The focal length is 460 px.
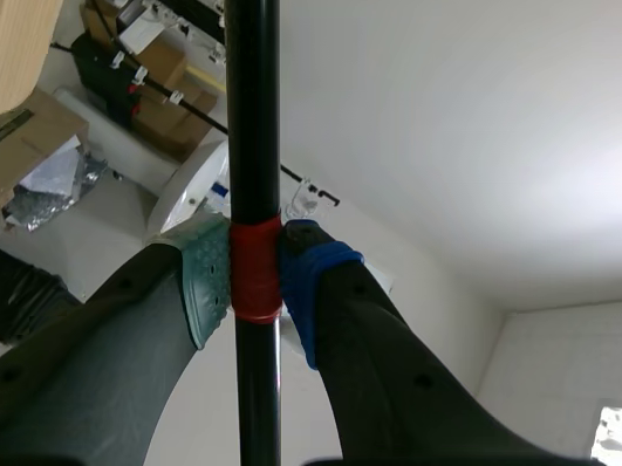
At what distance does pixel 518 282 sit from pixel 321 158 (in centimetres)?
122.6

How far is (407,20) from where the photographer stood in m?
1.42

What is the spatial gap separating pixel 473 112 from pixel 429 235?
0.99m

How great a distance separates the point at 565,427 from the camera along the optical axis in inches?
77.58

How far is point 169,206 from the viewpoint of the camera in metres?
2.08

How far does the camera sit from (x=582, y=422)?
6.269ft

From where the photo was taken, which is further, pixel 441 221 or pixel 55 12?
pixel 441 221

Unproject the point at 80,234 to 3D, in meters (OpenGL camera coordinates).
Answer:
(-1.143, -0.009, -2.233)

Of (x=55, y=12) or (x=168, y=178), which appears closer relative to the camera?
(x=55, y=12)

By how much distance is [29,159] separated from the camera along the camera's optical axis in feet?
5.59

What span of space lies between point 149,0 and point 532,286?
2.25m

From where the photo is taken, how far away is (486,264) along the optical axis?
2438 mm

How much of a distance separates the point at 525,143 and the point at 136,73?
4.588 ft

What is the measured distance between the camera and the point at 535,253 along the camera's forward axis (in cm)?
214.0

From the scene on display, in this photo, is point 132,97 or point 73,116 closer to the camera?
point 73,116

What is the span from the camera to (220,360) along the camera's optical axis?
2322mm

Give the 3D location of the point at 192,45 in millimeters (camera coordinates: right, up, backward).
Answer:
(-547, 870, -2077)
